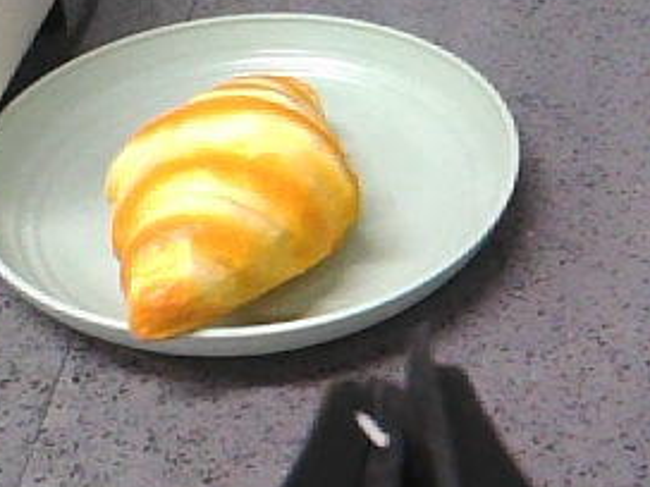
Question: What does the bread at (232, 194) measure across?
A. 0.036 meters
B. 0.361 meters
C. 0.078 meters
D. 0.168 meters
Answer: C

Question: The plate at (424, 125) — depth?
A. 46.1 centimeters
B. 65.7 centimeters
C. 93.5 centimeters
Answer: A

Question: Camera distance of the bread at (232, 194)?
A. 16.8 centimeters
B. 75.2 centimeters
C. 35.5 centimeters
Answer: C

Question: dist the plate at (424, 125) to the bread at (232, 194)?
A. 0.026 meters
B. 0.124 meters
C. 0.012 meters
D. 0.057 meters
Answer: B

